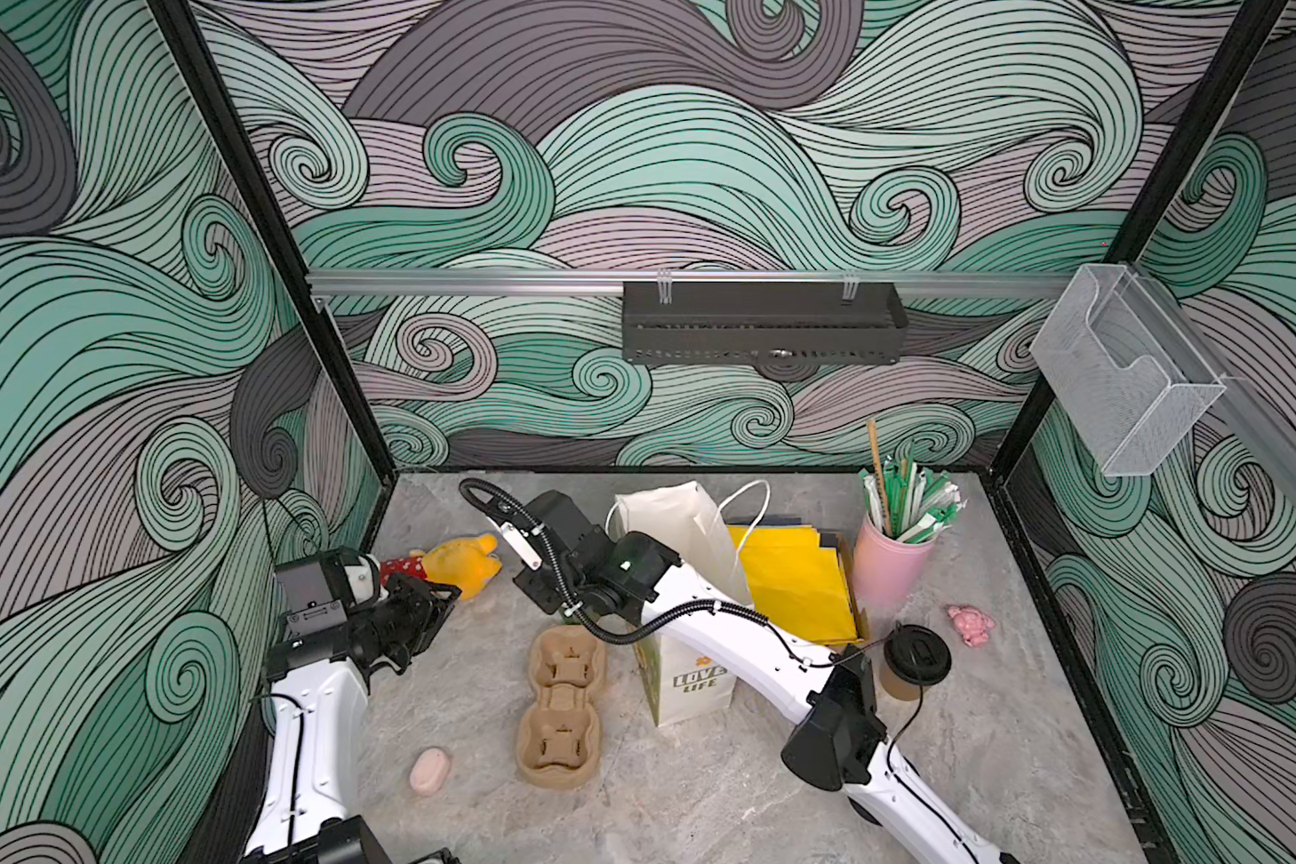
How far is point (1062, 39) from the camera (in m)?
0.748
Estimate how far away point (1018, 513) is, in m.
1.235
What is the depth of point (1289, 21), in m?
0.709
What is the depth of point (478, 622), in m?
1.023
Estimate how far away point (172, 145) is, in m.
0.737
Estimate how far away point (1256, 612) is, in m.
0.746
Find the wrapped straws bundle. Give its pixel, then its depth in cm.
(909, 502), 96.3 cm
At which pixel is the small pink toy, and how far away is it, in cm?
(973, 626), 97.4 cm
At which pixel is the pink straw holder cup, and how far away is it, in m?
(888, 572), 1.016 m
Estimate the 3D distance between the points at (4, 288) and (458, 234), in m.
0.513
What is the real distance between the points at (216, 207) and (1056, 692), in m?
1.318
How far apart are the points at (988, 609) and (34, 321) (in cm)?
122.5
